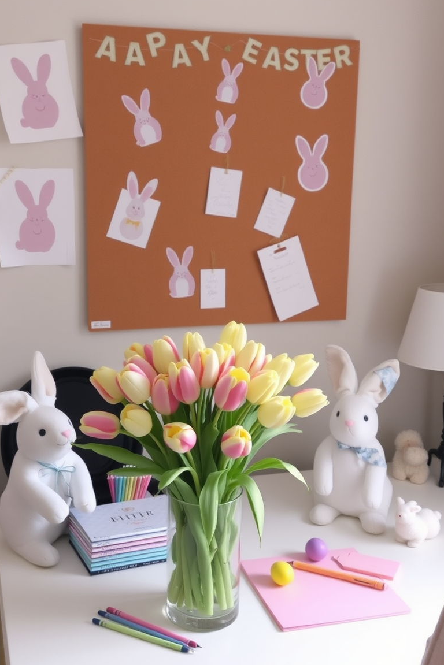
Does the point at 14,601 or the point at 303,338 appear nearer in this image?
the point at 14,601

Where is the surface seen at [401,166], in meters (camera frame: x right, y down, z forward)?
(0.54, -0.50, 2.25)

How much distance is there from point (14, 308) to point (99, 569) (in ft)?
2.47

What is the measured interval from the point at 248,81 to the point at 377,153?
0.45m

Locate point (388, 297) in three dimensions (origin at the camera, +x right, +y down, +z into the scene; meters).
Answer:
(0.51, -0.11, 2.32)

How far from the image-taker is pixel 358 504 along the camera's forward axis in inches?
72.8

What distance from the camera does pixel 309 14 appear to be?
81.4 inches

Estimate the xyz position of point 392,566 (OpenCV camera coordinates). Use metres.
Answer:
(0.37, 0.50, 1.65)

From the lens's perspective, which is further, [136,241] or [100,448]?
[136,241]

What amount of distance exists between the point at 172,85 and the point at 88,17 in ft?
0.89

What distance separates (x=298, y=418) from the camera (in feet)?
7.55

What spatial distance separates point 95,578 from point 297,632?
0.43 meters

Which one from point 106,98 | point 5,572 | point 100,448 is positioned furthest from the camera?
point 106,98

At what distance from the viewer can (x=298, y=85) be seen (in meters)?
2.07

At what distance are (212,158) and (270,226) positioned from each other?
10.0 inches

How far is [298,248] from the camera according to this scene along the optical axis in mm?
2168

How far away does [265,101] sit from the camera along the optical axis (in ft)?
6.75

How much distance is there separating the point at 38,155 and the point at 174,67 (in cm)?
43

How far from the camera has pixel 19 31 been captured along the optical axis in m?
1.87

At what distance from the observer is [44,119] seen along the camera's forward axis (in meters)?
1.92

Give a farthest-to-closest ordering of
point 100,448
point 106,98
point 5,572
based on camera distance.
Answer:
point 106,98 → point 5,572 → point 100,448

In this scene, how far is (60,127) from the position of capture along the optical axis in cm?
193

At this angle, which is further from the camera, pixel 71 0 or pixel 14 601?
pixel 71 0
